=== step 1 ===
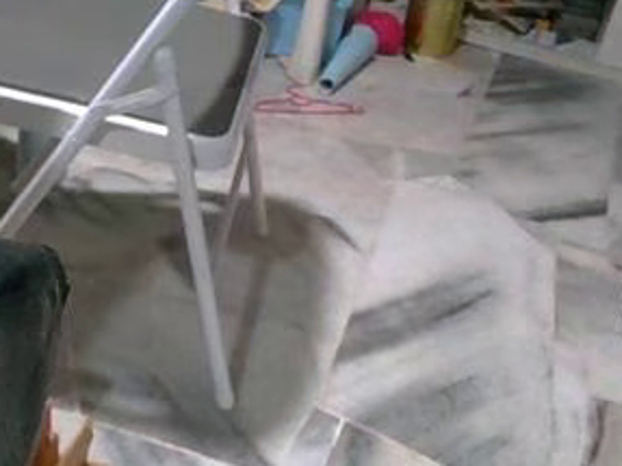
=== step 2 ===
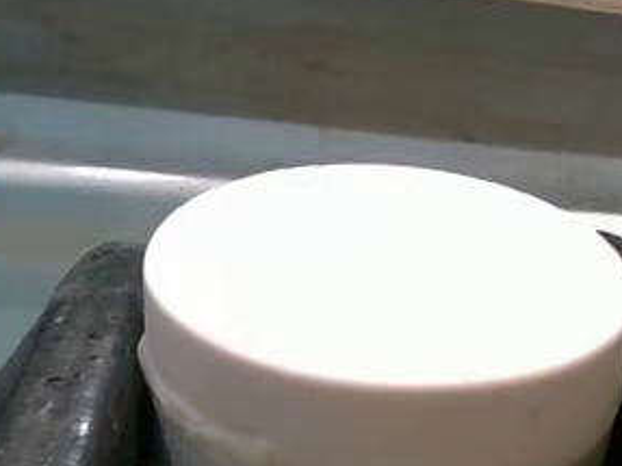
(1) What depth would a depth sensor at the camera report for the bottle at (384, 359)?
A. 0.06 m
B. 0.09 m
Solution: A. 0.06 m
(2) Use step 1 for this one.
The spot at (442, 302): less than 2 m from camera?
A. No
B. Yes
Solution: B. Yes
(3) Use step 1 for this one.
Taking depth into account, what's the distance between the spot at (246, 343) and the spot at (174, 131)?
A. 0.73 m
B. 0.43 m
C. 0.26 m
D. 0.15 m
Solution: B. 0.43 m
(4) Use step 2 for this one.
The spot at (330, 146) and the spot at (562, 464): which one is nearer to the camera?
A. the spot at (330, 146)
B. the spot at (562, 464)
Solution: B. the spot at (562, 464)
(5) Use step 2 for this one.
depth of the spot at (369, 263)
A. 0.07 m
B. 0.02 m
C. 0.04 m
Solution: A. 0.07 m
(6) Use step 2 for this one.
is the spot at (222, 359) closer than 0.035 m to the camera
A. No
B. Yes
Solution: A. No
